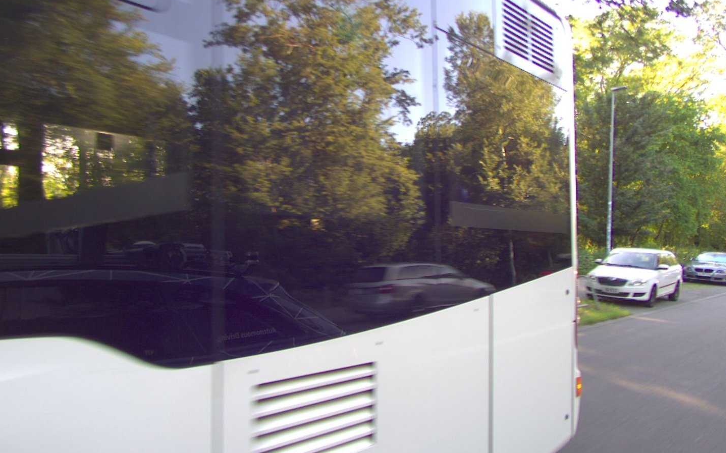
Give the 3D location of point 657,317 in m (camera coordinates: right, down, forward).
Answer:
(6.26, 1.89, 11.35)

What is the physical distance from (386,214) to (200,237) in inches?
36.0

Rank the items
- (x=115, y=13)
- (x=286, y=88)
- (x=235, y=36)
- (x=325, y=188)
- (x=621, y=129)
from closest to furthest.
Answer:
(x=115, y=13) < (x=235, y=36) < (x=286, y=88) < (x=325, y=188) < (x=621, y=129)

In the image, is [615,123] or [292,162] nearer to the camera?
[292,162]

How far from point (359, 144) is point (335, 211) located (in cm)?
27

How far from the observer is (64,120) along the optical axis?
1.30 meters

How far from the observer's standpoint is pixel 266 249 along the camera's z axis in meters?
1.52

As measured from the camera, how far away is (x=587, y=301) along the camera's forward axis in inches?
511

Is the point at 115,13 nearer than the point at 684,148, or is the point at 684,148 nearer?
the point at 115,13

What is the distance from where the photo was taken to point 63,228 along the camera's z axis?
1.69m

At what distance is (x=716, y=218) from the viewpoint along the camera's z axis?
145ft

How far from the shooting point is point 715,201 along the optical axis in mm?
39359

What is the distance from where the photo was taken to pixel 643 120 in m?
26.6

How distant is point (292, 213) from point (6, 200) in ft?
2.78

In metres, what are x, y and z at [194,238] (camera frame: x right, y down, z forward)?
(-0.45, 0.03, 1.32)

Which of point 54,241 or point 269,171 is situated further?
point 269,171

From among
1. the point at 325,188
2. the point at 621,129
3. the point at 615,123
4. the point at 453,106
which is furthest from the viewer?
the point at 621,129

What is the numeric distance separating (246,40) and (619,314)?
482 inches

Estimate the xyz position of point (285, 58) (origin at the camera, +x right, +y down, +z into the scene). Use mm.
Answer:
(-247, -506, 1585)

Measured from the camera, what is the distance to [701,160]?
3854cm

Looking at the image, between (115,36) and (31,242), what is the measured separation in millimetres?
570

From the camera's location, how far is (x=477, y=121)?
2400 mm

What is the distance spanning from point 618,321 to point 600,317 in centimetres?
35
